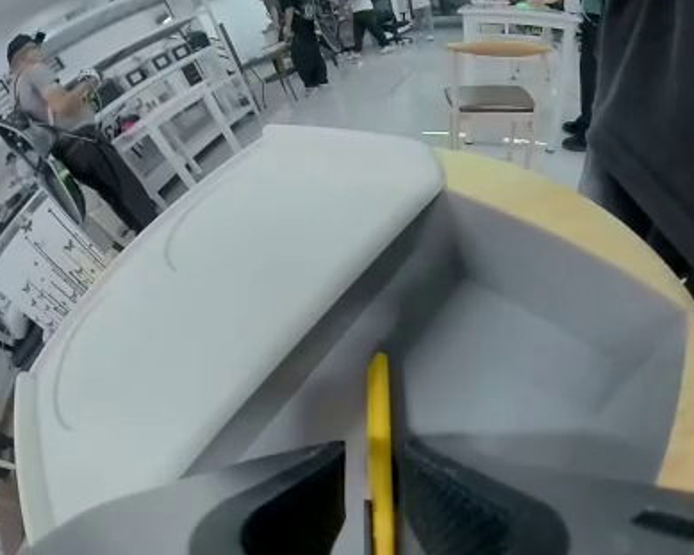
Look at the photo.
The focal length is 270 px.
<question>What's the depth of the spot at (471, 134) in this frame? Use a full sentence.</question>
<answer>The range from the camera to the spot at (471, 134) is 155cm.</answer>
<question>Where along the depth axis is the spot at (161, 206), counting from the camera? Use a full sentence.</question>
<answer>The spot at (161, 206) sits 228cm from the camera.</answer>
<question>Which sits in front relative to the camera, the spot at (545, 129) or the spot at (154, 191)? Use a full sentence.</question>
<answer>Of the spot at (545, 129) and the spot at (154, 191), the shallower in depth is the spot at (545, 129).</answer>
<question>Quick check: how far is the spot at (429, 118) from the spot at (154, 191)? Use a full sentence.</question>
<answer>Measured point to point, the spot at (429, 118) and the spot at (154, 191) are 257cm apart.</answer>
